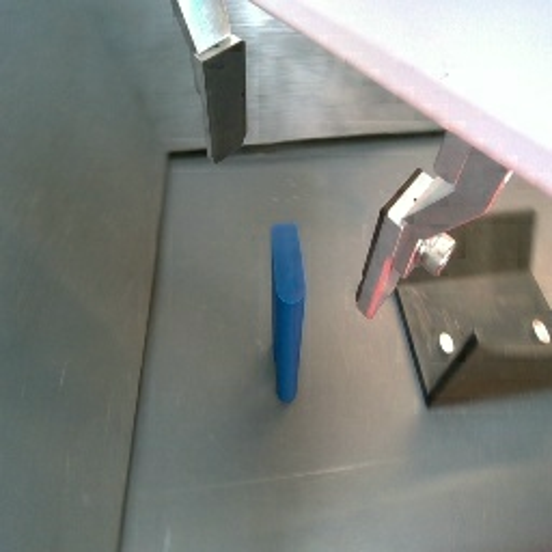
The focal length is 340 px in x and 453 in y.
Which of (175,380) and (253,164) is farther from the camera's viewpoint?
(253,164)

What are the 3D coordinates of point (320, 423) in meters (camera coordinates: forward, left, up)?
(0.239, -0.036, -0.077)

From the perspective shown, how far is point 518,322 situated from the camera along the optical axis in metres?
0.265

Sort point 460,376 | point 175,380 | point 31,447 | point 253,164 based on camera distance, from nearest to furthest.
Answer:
point 31,447 < point 460,376 < point 175,380 < point 253,164

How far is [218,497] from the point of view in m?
0.218

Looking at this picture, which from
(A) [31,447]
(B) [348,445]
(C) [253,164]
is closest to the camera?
(A) [31,447]

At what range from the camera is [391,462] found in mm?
226

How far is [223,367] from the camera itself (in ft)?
0.847

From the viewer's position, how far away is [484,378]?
21.4cm

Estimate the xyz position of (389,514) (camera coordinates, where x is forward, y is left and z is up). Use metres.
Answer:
(0.212, -0.076, -0.112)

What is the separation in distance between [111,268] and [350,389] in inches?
7.62

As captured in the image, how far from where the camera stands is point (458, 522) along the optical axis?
210 millimetres

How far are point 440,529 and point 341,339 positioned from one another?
11.2 centimetres

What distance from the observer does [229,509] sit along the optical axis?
0.214 m

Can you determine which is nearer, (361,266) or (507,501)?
(507,501)

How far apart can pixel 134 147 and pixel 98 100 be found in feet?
0.138

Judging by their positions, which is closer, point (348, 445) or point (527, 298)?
point (348, 445)

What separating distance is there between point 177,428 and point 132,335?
2.46 inches

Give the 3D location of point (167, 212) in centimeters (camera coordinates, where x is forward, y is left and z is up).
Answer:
(33.0, 10.0, 4.8)

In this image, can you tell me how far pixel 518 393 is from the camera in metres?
0.241

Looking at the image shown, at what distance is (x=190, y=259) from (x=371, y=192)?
186 millimetres

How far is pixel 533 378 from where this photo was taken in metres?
0.223

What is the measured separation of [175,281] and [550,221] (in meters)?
0.356
